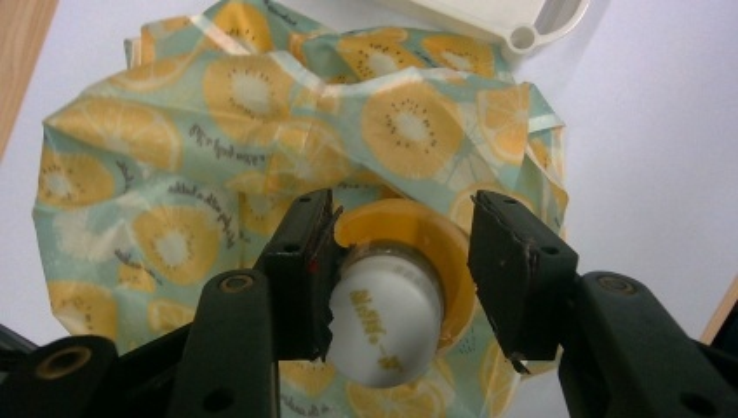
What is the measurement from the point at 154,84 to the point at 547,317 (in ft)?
0.614

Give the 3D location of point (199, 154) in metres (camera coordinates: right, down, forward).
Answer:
(-0.080, -0.026, 0.178)

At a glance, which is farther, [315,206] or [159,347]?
[315,206]

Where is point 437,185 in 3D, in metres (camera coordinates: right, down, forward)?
(0.033, -0.012, 0.184)

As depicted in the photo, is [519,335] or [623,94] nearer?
[519,335]

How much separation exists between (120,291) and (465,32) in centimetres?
24.8

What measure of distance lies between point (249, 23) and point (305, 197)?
150mm

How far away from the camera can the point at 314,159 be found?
0.181m

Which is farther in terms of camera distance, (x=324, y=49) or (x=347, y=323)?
(x=324, y=49)

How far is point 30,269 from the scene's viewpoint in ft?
0.983

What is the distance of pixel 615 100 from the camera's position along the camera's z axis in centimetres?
23.4

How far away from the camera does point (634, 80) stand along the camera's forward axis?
0.759ft

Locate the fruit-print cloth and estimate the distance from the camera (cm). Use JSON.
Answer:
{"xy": [174, 157], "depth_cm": 17.7}

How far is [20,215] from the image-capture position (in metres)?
0.300

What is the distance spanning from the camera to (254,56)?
0.586 ft

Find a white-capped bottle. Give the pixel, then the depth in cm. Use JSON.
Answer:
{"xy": [383, 317], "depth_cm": 9.5}

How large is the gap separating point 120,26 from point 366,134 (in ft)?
0.764

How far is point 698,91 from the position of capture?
0.745 ft

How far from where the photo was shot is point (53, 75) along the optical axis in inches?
11.42
